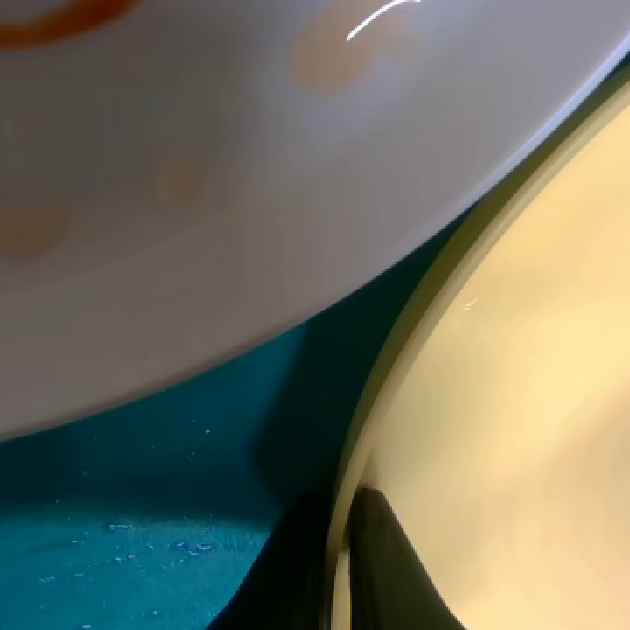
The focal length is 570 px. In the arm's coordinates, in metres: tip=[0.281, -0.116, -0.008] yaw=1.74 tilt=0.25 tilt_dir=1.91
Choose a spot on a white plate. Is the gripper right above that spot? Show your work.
White plate: pixel (592, 331)
Where the gripper would land: (331, 518)
Offset right in the picture ≈ 0.042 m
Offset up in the picture ≈ 0.031 m
Picture right, in the arm's axes = (cos(yaw), sin(yaw)) = (cos(1.74), sin(1.74)) = (-0.168, 0.986)
Picture up, in the arm's axes = (-sin(yaw), cos(yaw)) = (-0.986, -0.168)
Move = offset right × picture right + offset up × picture up = 0.042 × (-0.168, 0.986) + 0.031 × (-0.986, -0.168) = (-0.038, 0.036) m
Target = tip + move = (0.281, -0.116) + (-0.038, 0.036) = (0.243, -0.080) m
Length of the move = √((-0.038)² + 0.036²) = 0.052 m
Lined up (within 0.02 m)? 0.052 ≥ 0.02, so no
